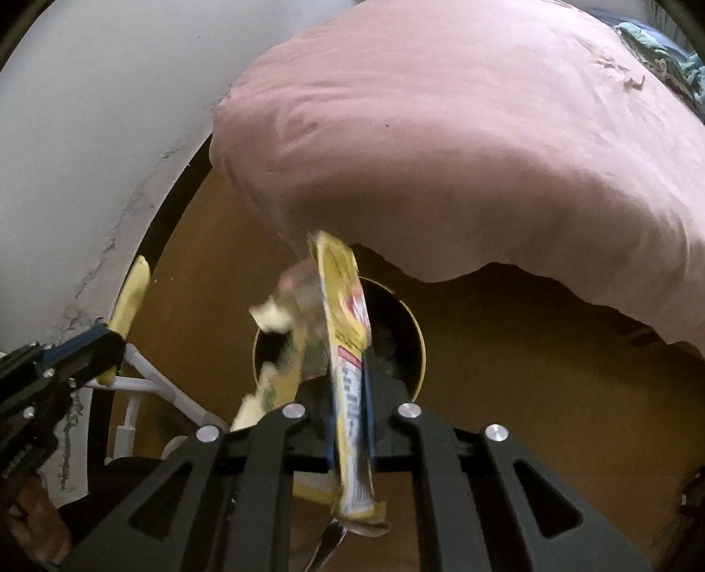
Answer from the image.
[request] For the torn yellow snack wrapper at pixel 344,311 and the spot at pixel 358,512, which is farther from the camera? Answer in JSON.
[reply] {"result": "torn yellow snack wrapper at pixel 344,311"}
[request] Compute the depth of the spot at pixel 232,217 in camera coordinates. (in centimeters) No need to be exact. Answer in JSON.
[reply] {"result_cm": 79}
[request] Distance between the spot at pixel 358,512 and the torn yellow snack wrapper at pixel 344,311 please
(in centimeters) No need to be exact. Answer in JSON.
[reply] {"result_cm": 8}
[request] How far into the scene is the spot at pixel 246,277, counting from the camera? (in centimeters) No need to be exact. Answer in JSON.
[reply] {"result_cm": 71}
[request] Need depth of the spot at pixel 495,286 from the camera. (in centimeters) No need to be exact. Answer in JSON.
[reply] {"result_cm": 55}
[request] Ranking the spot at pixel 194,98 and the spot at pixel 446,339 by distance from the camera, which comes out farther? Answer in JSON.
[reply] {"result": "spot at pixel 194,98"}
